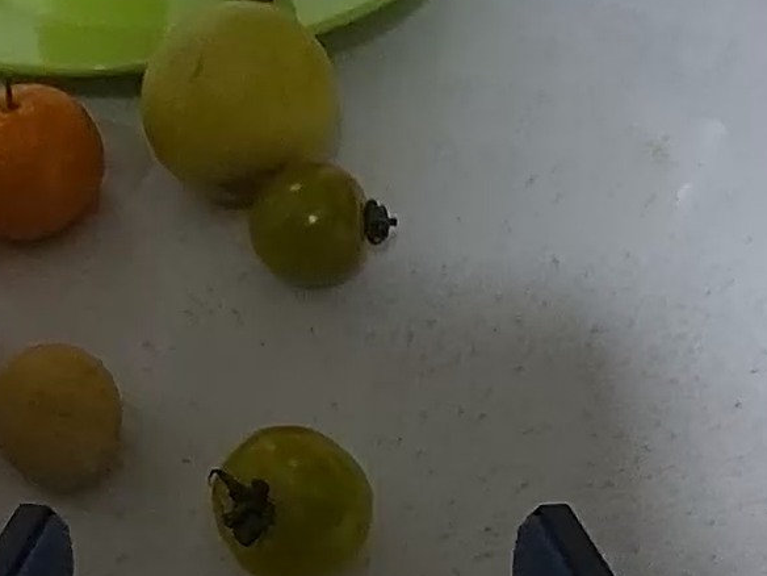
In a list sorted by increasing x-coordinate, would an object exactly at the image centre come before or after the large yellow-green fruit at column 241, row 94? Answer: after
To set a sponge in the same half of the image as the large yellow-green fruit at column 241, row 94, should the robot put it in the left or right half? Answer: left
